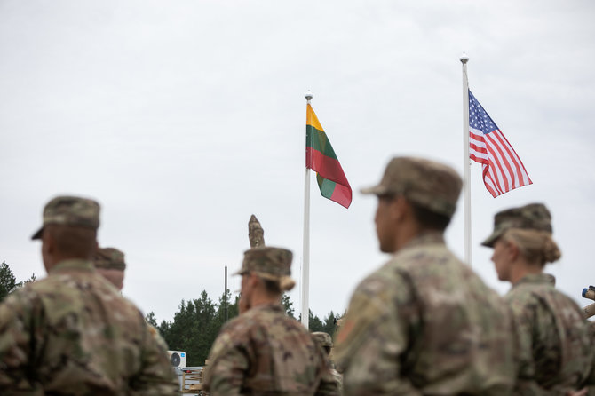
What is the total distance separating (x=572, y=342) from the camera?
4652mm

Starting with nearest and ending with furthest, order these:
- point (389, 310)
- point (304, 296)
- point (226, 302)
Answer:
point (389, 310), point (304, 296), point (226, 302)

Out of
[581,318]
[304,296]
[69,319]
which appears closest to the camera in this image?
[69,319]

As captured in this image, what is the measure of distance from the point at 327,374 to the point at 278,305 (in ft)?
2.25

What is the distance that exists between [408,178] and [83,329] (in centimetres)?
189

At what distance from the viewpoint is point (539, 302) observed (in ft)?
15.2

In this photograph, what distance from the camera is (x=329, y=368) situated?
230 inches

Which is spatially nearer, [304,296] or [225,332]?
[225,332]

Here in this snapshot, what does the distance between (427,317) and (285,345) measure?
255 cm

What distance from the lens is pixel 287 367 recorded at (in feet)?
17.4

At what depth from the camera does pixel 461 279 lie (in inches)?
122

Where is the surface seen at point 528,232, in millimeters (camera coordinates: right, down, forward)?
(1577, 233, 4891)

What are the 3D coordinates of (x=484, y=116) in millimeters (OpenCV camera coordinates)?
(4050, -1760, 15547)

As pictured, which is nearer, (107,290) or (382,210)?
(382,210)

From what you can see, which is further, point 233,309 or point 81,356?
point 233,309

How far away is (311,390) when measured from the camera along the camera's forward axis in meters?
5.46

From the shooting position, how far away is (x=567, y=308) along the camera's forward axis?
4754 mm

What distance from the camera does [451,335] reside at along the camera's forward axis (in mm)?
2969

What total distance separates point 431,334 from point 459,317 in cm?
15

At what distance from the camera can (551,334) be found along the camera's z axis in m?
4.58

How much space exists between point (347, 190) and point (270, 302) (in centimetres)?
1201

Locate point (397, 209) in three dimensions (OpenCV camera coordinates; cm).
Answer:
(46, 5, 328)

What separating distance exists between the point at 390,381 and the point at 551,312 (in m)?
2.19
